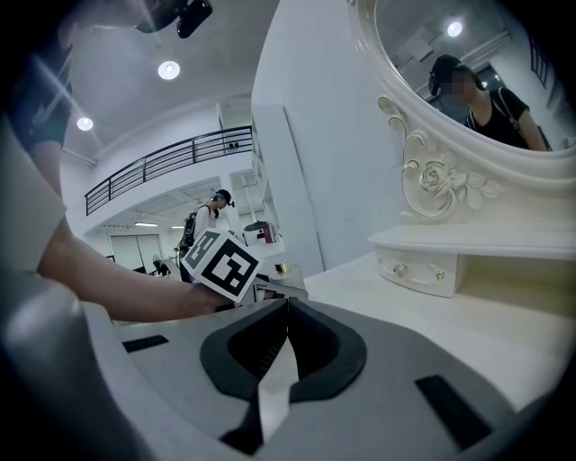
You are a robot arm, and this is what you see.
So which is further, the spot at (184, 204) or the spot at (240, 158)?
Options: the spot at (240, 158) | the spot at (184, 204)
the spot at (184, 204)
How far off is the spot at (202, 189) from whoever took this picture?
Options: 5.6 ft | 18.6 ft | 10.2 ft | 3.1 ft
10.2 ft
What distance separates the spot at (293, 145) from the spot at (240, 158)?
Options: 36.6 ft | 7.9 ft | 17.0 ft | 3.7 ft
7.9 ft
